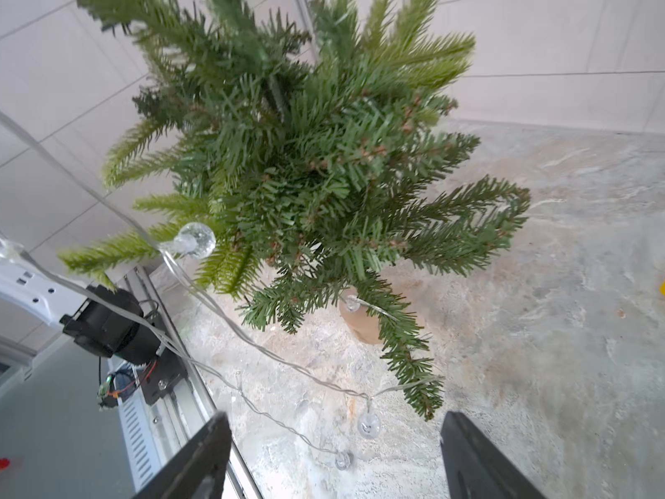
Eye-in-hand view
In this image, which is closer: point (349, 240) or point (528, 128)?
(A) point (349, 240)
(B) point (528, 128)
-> (A)
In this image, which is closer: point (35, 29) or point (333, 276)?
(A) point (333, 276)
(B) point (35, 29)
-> (A)
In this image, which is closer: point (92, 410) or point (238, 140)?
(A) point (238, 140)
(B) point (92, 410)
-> (A)
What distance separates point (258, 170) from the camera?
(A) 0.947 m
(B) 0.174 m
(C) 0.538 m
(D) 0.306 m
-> (B)
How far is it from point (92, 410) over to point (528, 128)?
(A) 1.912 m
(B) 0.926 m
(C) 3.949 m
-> (B)
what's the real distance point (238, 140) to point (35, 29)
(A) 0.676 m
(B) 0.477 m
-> (A)
